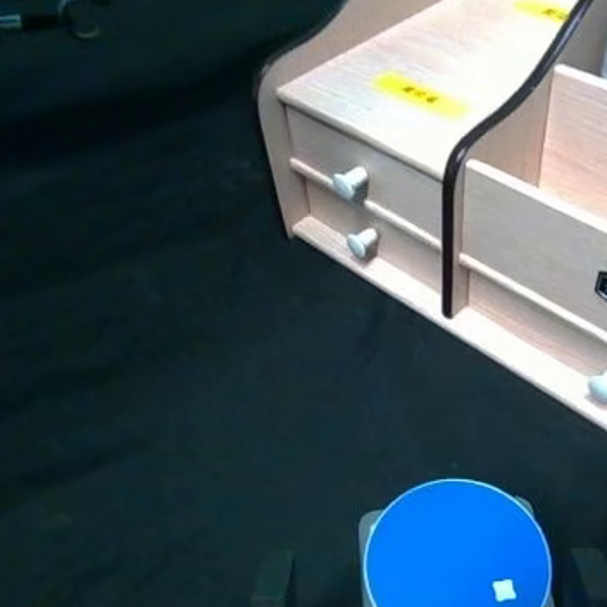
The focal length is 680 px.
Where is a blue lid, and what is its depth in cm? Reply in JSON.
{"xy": [457, 559], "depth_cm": 19.4}
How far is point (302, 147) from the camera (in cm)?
33.0
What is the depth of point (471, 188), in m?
0.26
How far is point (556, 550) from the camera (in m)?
0.26
